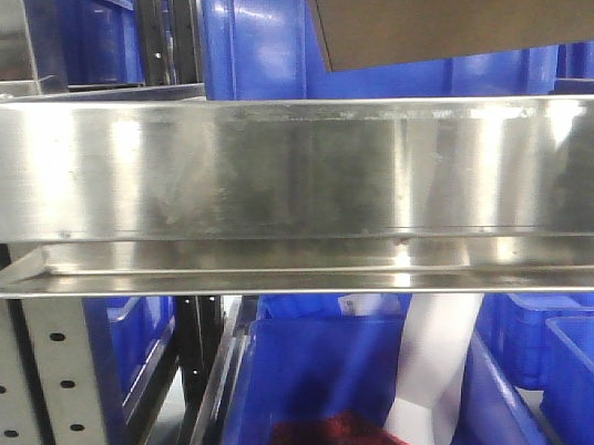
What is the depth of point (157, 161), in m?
0.267
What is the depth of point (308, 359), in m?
0.899
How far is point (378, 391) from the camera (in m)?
0.909
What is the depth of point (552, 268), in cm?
31.2
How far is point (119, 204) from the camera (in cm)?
27.1
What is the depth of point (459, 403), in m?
0.840
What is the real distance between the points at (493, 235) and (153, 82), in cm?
90.7
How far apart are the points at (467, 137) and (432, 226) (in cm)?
4.6
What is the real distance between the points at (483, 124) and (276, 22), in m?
0.305
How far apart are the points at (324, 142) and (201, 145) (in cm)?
5.9
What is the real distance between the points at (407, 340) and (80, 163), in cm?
69.8
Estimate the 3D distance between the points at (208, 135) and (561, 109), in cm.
16.9
